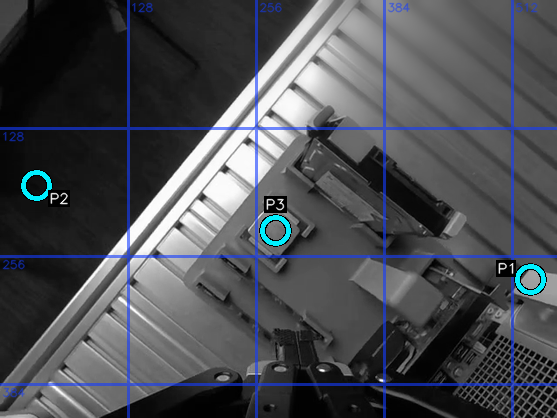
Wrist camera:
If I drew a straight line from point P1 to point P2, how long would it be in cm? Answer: Between point P1 and point P2, the distance is 142.6 centimetres.
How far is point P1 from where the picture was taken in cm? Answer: Relative to the camera, point P1 sits at a depth of 31.1 centimetres.
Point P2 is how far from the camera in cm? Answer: The estimated depth of point P2 from the camera is 121.1 centimetres.
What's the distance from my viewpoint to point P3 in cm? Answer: The camera is separated from point P3 by 35.3 centimetres.
